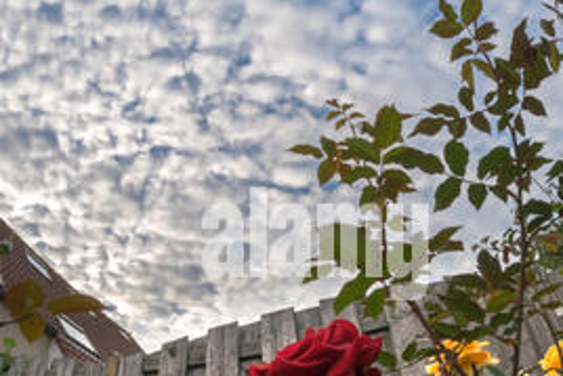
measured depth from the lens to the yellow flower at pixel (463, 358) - 89 cm
